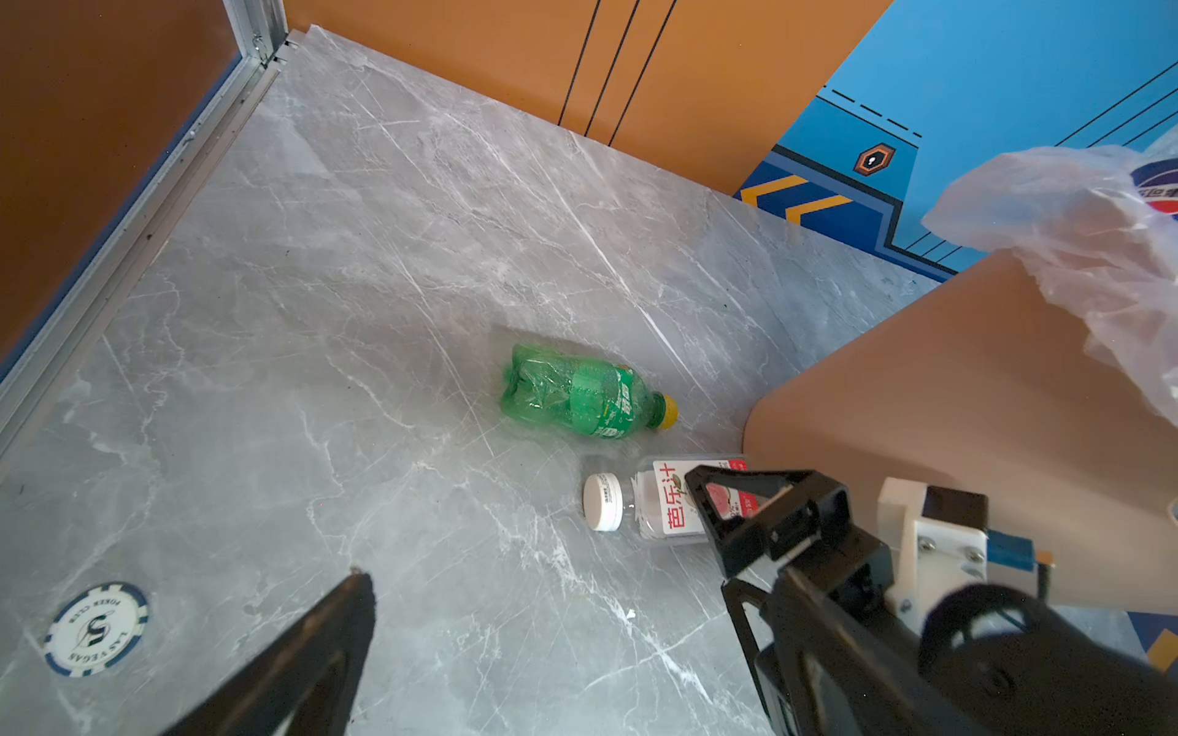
Q1. In the camera's view, should the gripper head right or left to get from the poker chip seen at (96, 630) to the green plastic bottle seen at (586, 394)?
A1. right

Q2. If the photo were rotated 90 degrees clockwise, would the poker chip seen at (96, 630) appear below or above the green plastic bottle seen at (586, 394)?
A2. above

